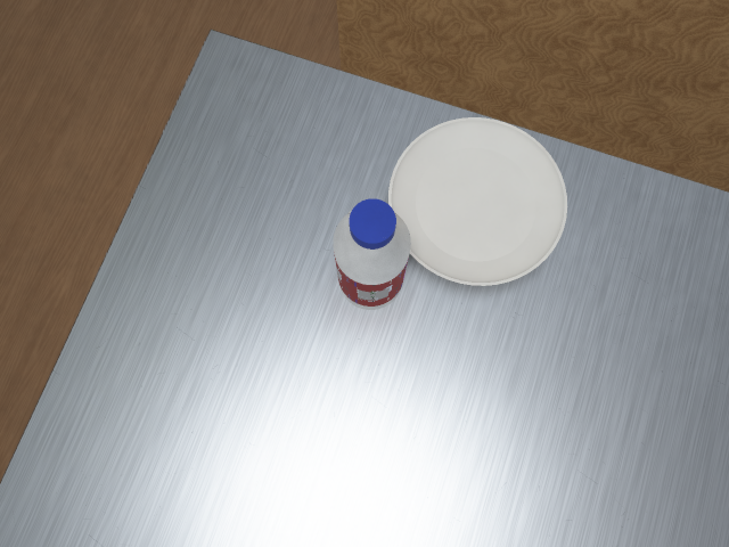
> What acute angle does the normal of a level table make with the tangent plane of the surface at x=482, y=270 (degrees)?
68 degrees
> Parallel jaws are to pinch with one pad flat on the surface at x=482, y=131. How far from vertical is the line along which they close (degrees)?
26 degrees
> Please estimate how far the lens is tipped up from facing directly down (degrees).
14 degrees
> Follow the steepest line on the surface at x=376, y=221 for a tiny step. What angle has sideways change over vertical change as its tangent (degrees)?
90 degrees
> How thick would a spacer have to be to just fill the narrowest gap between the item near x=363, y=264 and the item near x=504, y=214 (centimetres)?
0.9cm
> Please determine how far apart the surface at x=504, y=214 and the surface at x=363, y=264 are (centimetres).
18.3cm
